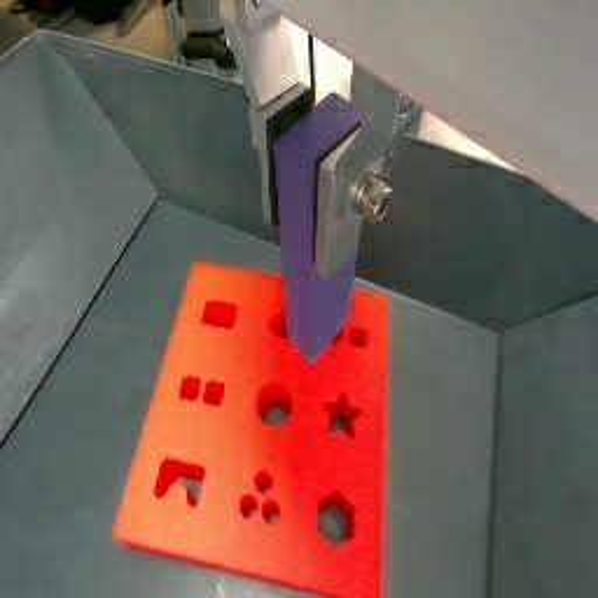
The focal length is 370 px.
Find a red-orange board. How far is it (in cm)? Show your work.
Position in the image: (253, 459)
Edge pixels: (150, 408), (385, 450)
Size in pixels = √((385 − 150)² + (450 − 408)²) = 239 px
True size ≈ 22.7 cm
Depth = focal length × true size ÷ size in pixels = 370 × 22.7 ÷ 239 = 35.1 cm
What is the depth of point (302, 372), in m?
0.37
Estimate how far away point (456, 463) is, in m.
0.38
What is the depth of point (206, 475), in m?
0.33
